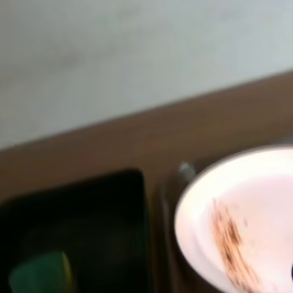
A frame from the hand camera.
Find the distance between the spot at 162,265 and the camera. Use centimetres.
32.6 centimetres or so.
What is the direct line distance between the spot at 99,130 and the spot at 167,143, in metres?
Roughly 0.155 metres.
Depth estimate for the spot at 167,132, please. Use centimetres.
54.1 centimetres or so.
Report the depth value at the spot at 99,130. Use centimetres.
Approximately 61.7 centimetres.
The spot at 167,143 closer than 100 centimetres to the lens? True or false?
True
